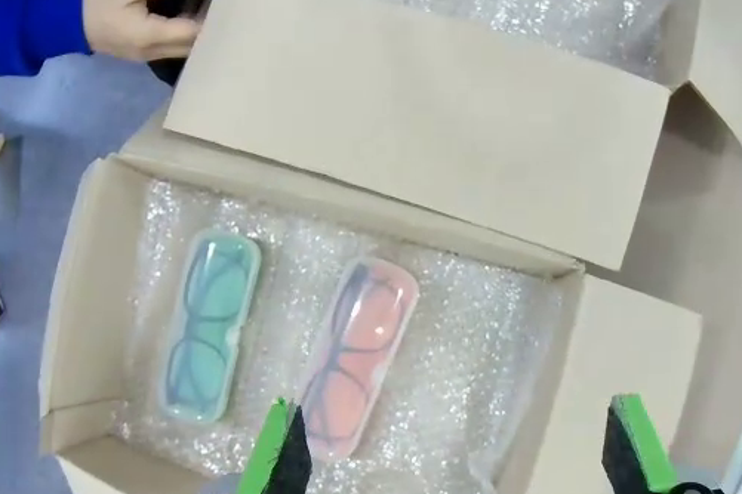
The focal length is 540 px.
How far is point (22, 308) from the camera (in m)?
1.400
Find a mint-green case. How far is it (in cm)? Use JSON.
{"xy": [209, 326], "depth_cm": 42.8}
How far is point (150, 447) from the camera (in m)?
0.426
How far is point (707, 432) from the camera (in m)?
0.400
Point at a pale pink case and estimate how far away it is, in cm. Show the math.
Pixel: (356, 351)
Opposite edges: (316, 449), (390, 263)
Apparent size = √((390 − 316)² + (449 − 263)²) = 200 px
Physical size ≈ 16.6 cm
Distance from the camera = focal length × physical size / apparent size = 540 × 16.6 / 200 = 44.8 cm
